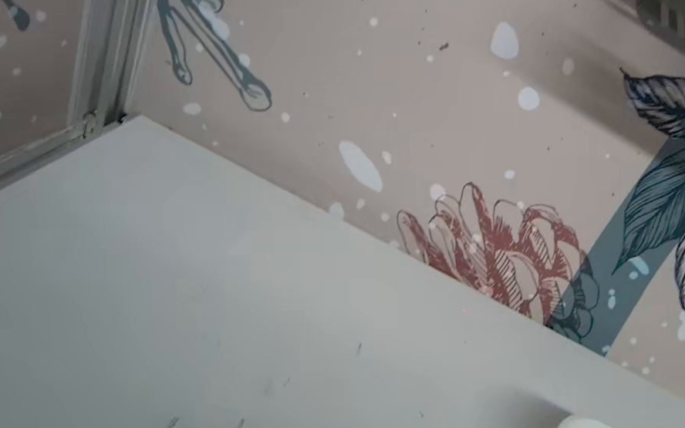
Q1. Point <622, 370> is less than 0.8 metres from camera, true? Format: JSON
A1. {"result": true}

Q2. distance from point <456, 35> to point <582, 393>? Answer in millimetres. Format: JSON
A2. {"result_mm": 373}

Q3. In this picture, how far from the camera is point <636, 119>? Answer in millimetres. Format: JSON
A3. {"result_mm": 490}

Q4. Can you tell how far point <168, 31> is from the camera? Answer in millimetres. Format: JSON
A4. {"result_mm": 592}

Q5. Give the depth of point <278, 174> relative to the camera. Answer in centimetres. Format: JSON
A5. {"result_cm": 62.8}

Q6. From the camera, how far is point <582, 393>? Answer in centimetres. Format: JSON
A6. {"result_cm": 50.9}

